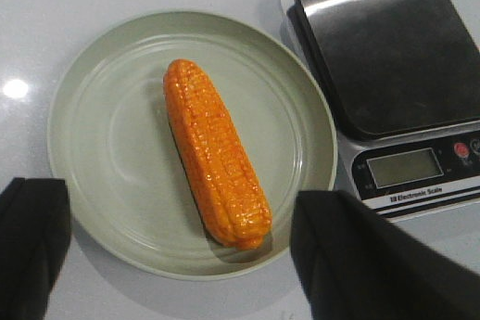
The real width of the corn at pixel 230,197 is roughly 39 mm.
